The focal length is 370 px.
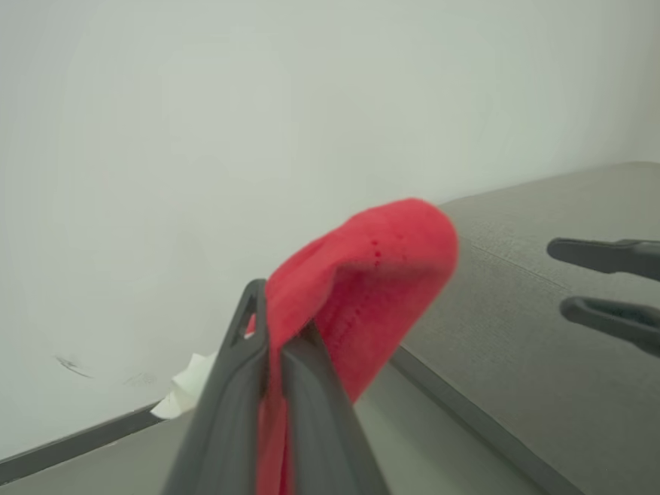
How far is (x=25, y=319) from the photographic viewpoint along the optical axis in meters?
0.39

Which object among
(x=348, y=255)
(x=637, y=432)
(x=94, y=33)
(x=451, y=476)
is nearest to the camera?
(x=348, y=255)

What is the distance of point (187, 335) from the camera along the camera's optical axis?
550 mm

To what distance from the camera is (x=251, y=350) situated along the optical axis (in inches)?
3.05

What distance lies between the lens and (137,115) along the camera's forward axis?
371 millimetres

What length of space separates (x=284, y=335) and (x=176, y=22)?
396mm

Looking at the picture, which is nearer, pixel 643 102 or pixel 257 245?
pixel 257 245

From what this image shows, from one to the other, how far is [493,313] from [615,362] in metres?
0.14

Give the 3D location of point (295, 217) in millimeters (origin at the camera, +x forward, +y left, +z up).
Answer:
(569, 53, 45)

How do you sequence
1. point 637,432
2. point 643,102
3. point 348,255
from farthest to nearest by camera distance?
point 643,102, point 637,432, point 348,255

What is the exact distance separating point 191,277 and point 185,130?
20.5 cm

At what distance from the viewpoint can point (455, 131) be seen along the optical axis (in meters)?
0.69

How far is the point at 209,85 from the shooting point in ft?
1.32

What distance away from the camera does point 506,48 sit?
0.67 meters

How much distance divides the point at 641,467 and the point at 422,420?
0.31m

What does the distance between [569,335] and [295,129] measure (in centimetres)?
41.3

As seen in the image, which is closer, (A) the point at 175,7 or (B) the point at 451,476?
(A) the point at 175,7

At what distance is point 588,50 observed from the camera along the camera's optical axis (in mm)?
817

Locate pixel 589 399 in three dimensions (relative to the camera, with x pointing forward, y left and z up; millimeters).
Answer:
(454, -291, -171)

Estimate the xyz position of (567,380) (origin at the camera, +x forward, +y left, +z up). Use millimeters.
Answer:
(469, -275, -155)

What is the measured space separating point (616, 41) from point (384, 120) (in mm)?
678

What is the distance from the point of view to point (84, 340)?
452 mm

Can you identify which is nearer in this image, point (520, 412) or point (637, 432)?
point (637, 432)
